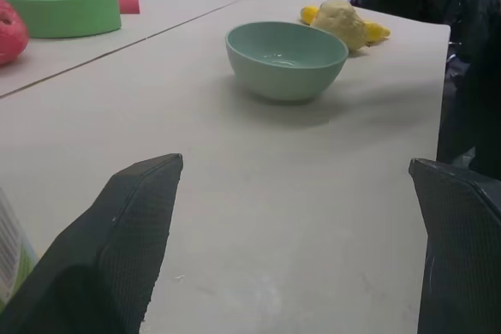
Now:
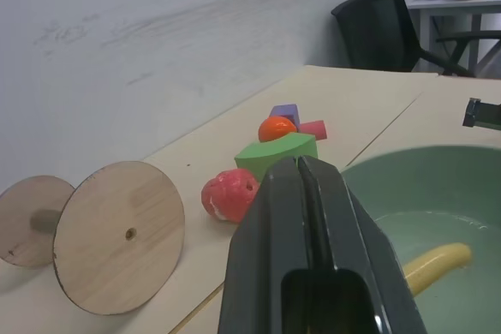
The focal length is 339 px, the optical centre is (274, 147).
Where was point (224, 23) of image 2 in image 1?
out of view
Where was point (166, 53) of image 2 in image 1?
out of view
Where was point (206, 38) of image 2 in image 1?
out of view
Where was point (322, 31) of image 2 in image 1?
out of view
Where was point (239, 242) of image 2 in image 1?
on the gripper
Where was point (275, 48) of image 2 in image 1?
out of view
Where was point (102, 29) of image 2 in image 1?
out of view
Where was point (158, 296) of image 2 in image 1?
out of view
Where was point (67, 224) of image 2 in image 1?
out of view
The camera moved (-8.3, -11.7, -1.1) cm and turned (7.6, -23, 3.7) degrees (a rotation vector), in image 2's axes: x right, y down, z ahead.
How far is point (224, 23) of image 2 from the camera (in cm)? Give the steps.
In image 1: out of view, so can't triangulate
Depth ≈ 75.3 cm
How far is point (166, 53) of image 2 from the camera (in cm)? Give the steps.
In image 1: out of view, so can't triangulate
Depth ≈ 67.9 cm
